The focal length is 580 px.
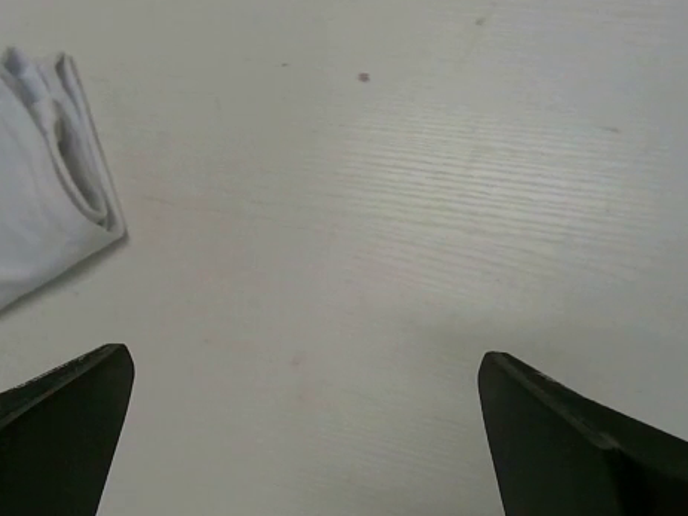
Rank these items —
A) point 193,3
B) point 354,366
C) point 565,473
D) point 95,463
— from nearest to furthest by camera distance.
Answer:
point 565,473 → point 95,463 → point 354,366 → point 193,3

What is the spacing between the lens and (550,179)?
32.7cm

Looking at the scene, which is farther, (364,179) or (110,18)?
(110,18)

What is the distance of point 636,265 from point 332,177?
0.181m

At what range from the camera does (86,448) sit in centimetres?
12.2

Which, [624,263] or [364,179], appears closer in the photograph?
[624,263]

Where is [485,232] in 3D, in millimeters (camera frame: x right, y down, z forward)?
(80, -14, 336)

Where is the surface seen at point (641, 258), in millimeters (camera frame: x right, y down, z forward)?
(156, 0, 308)

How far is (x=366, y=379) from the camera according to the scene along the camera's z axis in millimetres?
349

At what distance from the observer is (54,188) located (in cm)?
44.2

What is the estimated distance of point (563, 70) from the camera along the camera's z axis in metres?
0.331

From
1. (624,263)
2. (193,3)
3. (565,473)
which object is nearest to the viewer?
(565,473)

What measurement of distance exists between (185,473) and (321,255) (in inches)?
6.94

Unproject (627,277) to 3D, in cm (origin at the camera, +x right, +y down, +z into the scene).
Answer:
(14.9, 1.0, 30.9)

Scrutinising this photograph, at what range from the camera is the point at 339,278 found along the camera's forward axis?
361 millimetres

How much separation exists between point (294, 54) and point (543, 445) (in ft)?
1.092

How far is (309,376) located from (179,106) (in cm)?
21.0

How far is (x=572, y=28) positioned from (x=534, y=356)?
18.2 centimetres

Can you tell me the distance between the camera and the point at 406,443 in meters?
0.337

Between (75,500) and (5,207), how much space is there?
0.413 m

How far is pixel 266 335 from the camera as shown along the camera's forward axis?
373mm

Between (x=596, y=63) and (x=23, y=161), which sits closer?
(x=596, y=63)

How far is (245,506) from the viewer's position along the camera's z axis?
1.200 feet
